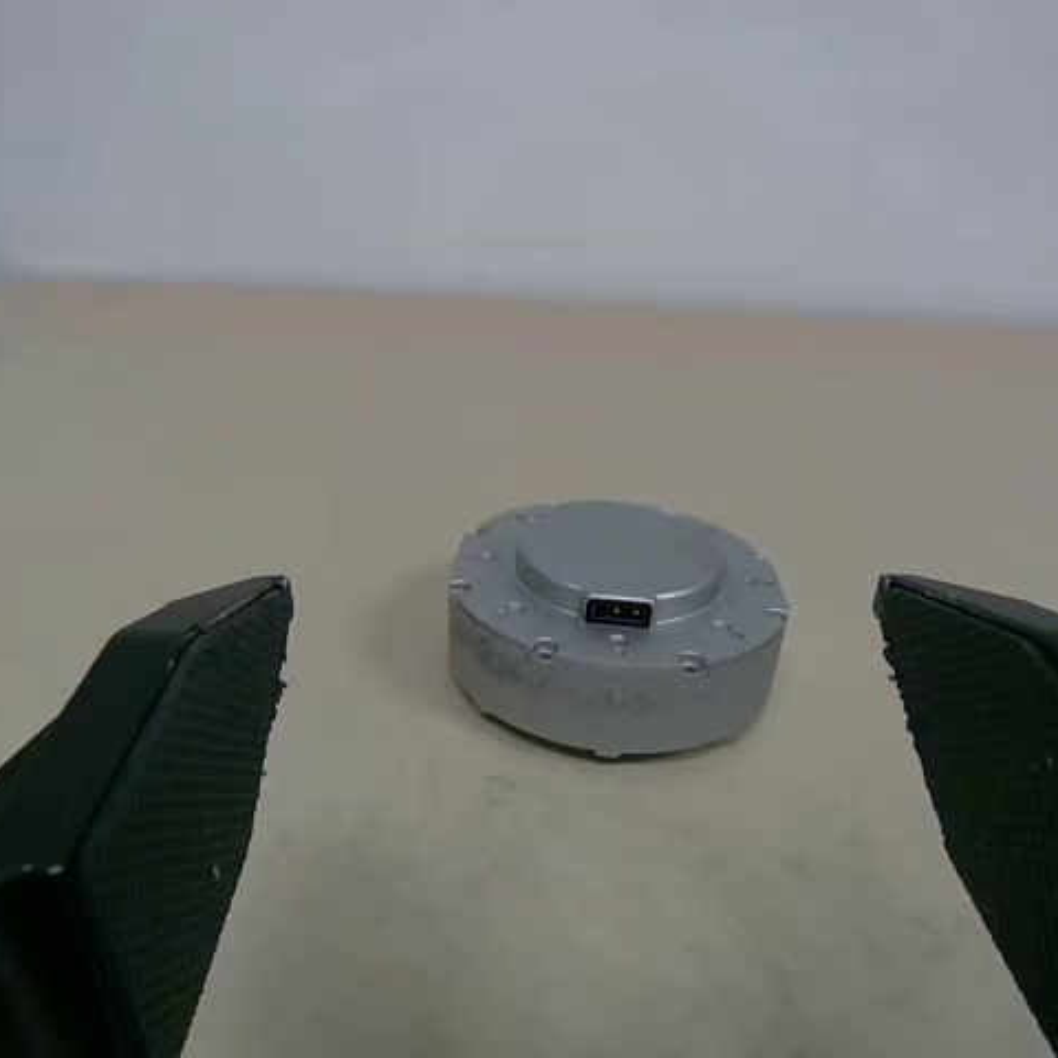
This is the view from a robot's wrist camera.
Question: Would the short round silver motor housing go between two walls 10 centimeters apart?
Answer: Yes

Question: If I'm looking through this camera, how far away is the short round silver motor housing? No need to be exact.
Answer: Roughly 21 centimeters

